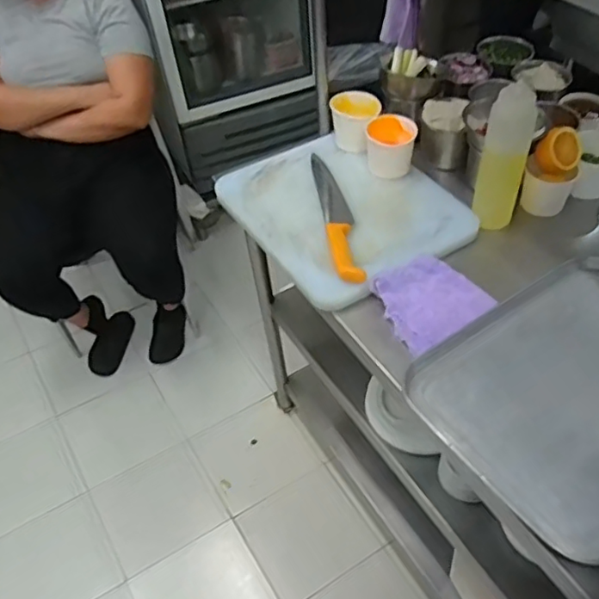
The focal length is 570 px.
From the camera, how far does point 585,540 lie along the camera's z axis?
0.60 meters

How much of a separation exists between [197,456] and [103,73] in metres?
1.01

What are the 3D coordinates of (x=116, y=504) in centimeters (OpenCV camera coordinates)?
(-49.5, 56.8, 157.1)

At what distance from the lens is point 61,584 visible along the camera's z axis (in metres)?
1.43

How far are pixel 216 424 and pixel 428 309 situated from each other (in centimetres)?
103.6

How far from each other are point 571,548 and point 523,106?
0.62 metres

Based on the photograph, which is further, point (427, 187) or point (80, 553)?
point (80, 553)

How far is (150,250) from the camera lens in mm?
1675

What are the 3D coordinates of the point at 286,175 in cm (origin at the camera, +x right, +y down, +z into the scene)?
(-1.9, -22.6, 110.2)

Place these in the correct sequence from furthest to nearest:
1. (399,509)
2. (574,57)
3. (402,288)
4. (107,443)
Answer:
(574,57) > (107,443) > (399,509) > (402,288)

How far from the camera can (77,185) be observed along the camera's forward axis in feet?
5.05

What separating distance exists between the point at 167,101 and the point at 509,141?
4.290 ft

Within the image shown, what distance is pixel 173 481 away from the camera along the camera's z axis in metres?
1.61

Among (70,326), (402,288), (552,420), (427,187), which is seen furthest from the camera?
(70,326)

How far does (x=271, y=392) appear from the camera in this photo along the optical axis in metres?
1.78

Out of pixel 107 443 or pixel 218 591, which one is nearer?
pixel 218 591

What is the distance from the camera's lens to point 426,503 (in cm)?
101.5

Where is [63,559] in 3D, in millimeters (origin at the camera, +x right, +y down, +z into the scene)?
(-603, 676, 1477)

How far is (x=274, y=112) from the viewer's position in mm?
1997

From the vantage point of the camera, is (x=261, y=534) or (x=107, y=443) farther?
(x=107, y=443)

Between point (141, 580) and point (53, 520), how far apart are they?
30.3cm

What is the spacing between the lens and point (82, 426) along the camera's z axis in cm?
176.9

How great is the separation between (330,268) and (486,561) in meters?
0.57
